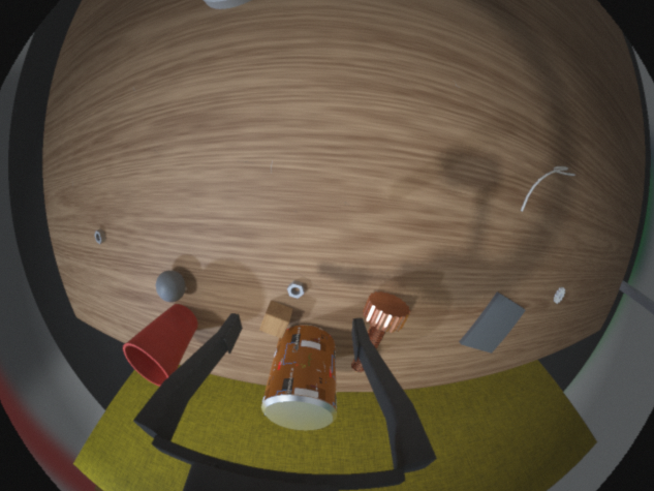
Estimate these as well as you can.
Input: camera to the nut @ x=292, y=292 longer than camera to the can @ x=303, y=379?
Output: yes
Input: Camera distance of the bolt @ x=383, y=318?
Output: about 207 millimetres
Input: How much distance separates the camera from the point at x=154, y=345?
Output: about 178 millimetres
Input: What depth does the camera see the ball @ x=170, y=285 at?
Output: about 214 millimetres
